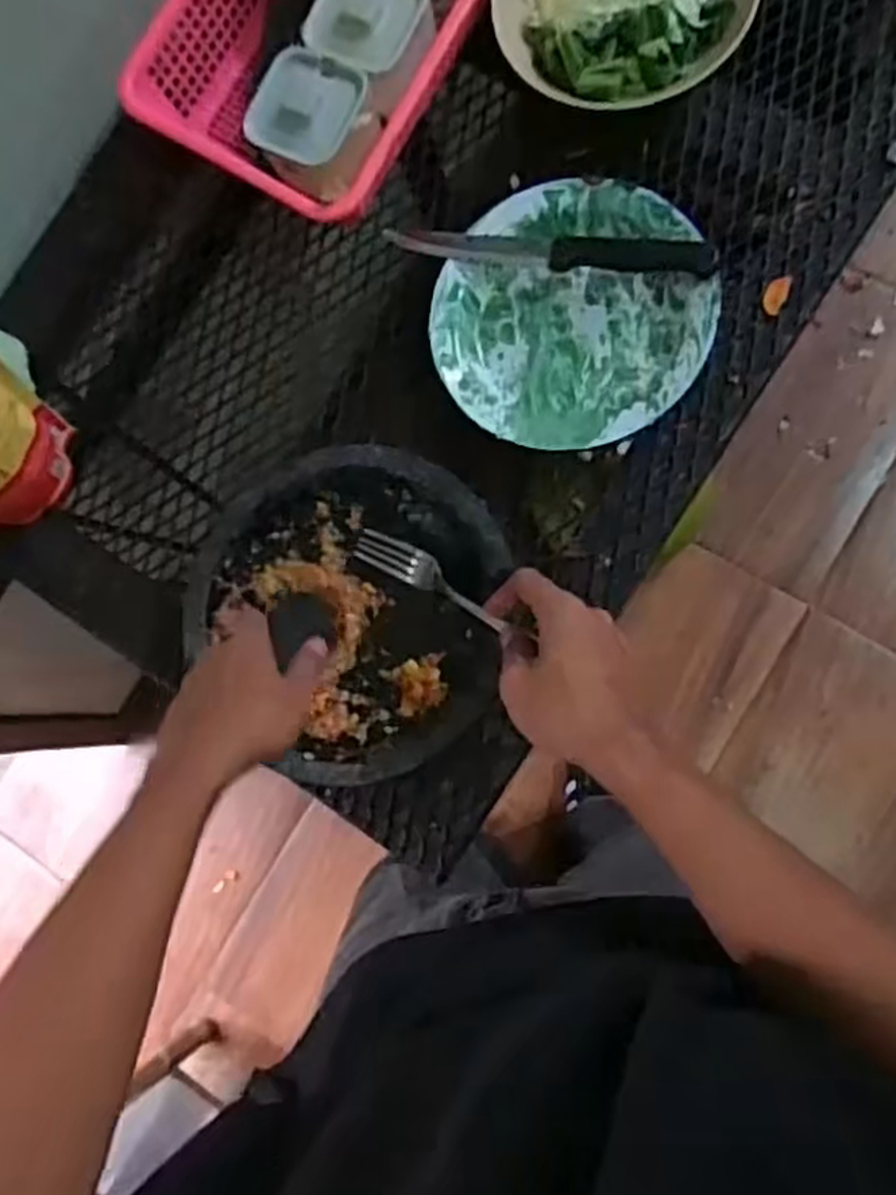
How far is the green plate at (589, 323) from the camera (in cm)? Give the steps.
Endpoints: (428, 316), (720, 316)
Real size ≈ 22.1 cm
Apparent size = 720 - 428 = 292 px
Focal length ≈ 930 px
Depth = focal length · real size / apparent size = 930 · 22.1 / 292 = 70.4 cm
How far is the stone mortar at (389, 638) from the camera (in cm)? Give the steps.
Endpoints: (347, 445), (347, 787)
Real size ≈ 24.6 cm
Apparent size = 787 - 445 = 342 px
Depth = focal length · real size / apparent size = 930 · 24.6 / 342 = 66.9 cm
